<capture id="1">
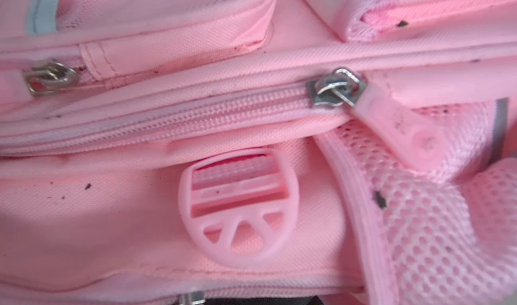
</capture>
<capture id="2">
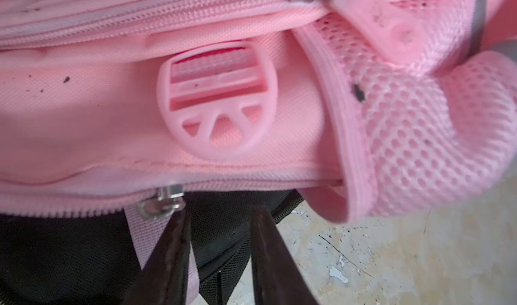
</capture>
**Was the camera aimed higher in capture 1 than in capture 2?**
yes

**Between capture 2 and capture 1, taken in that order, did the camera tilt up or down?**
up

